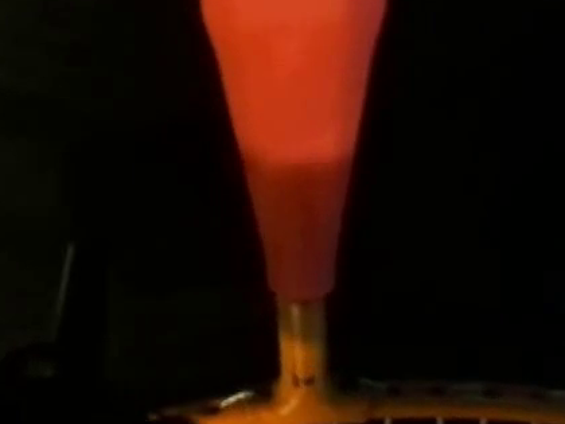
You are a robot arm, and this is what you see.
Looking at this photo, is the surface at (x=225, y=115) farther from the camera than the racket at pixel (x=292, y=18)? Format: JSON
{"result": true}
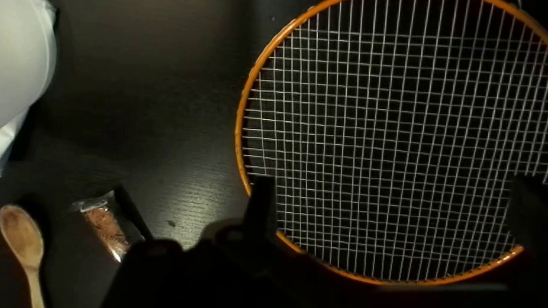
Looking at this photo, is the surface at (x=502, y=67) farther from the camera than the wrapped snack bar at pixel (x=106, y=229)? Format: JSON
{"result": false}
